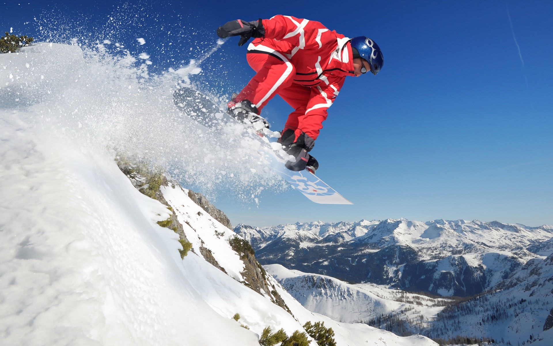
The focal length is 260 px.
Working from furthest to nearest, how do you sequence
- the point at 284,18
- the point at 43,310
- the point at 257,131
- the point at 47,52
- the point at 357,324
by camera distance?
1. the point at 357,324
2. the point at 47,52
3. the point at 257,131
4. the point at 284,18
5. the point at 43,310

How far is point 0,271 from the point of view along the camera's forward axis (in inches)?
50.9

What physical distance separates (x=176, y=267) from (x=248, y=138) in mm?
2673

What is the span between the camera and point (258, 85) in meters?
4.05

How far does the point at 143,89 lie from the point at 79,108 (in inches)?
83.9

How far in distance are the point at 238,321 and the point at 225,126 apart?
11.3 feet

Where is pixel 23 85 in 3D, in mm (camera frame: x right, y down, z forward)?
(-3579, -1239, 3701)

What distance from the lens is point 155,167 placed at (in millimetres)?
7863

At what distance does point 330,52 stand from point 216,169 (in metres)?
3.83

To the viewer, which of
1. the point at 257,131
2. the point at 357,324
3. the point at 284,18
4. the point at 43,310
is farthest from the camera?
the point at 357,324

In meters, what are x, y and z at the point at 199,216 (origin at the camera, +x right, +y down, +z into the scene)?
(-6.47, 3.67, 21.91)

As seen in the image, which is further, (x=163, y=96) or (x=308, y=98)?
(x=163, y=96)

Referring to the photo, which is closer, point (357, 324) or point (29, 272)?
point (29, 272)

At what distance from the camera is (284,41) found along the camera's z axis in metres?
4.09

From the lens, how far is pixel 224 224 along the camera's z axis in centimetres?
2925

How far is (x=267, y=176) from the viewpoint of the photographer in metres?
5.73

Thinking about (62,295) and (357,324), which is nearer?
(62,295)

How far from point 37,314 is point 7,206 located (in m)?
0.78

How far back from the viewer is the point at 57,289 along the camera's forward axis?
1.34m

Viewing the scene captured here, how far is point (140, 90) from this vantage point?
603 cm

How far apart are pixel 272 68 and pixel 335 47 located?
3.99ft

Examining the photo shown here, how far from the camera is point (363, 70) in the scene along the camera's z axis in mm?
4656

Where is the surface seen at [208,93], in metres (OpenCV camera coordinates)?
(-1.45, -1.70, 5.62)
